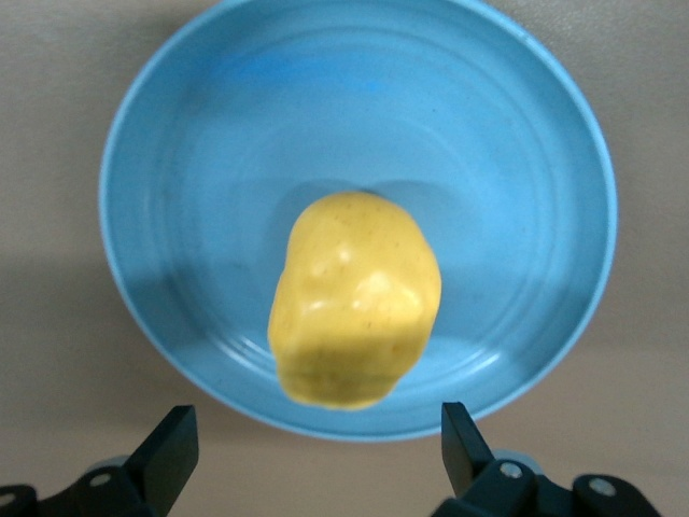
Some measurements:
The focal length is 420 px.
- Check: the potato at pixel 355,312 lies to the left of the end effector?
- No.
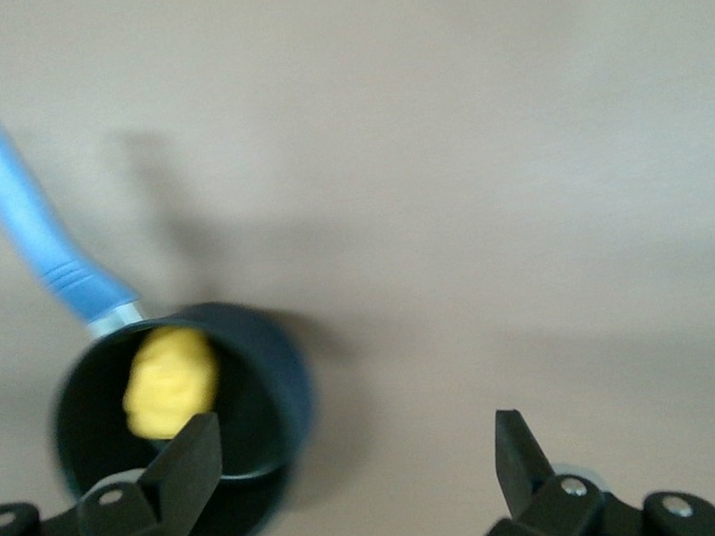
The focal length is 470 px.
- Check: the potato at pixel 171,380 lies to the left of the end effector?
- Yes.
